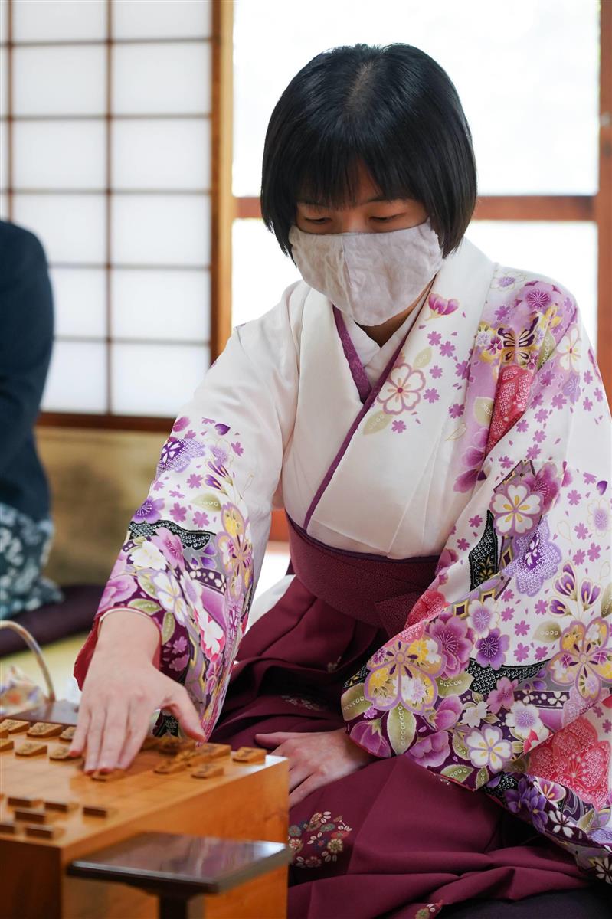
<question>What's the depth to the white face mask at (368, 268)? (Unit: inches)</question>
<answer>72.2</answer>
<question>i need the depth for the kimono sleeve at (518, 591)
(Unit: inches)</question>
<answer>70.9</answer>
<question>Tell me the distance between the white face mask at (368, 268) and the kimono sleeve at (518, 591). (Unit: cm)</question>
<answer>36.7</answer>
